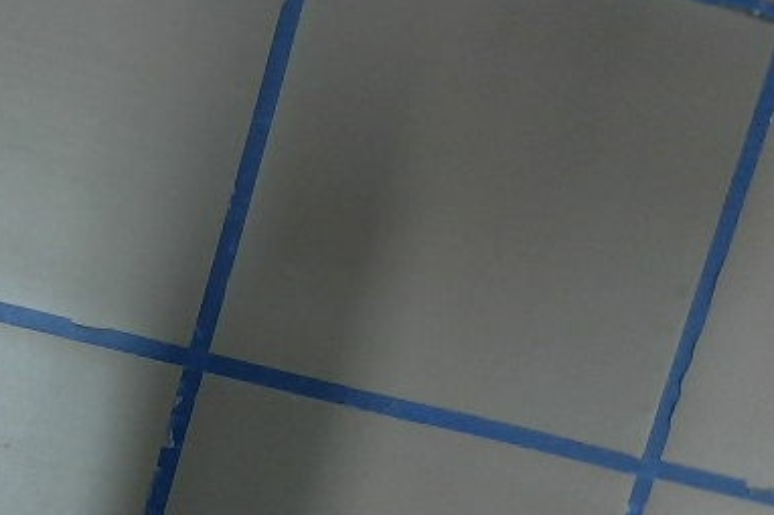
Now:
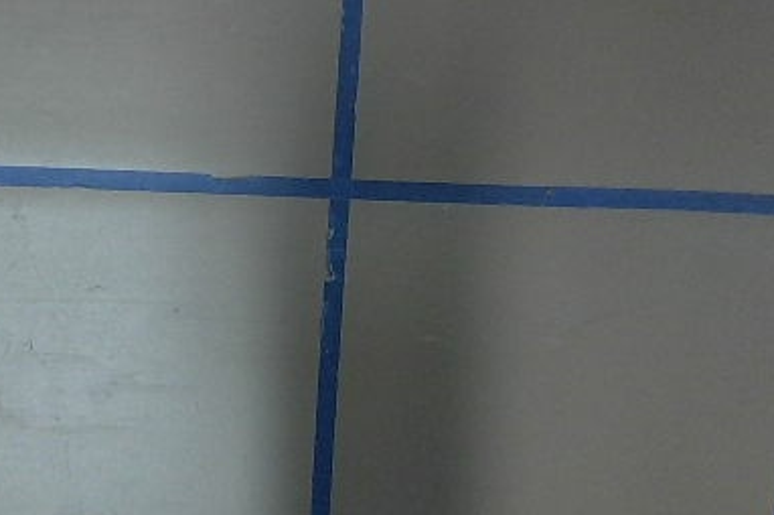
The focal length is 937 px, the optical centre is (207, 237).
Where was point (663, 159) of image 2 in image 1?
[505, 394]
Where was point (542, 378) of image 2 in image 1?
out of view
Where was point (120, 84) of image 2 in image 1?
out of view
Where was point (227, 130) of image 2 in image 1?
[97, 280]
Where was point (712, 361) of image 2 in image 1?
out of view
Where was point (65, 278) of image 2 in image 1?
out of view
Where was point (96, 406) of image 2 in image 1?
out of view
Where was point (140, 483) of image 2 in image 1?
out of view
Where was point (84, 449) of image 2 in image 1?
out of view
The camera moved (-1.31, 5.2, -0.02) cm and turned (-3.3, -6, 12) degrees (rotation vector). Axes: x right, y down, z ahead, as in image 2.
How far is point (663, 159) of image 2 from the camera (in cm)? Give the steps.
Match in image 1: (505, 394)
Lens distortion: small
Corrected for the turn = (505, 394) rotated by (3.3, 6, -12) degrees = (636, 267)
Shift in y = 267 - 159 = 108 px
Pixels from centre = 267 - 237 = 30 px
Depth = (focal length * move down - pixels from centre * move ahead) / shift = (937 * 5.2 - 30 * (-0.02)) / 108 = (4872.4 - (-0.6)) / 108 = 4873 / 108 = 45.1 cm
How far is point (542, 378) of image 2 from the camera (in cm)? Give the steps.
Match in image 1: out of view, so can't triangulate
Estimated depth ≈ 47.4 cm
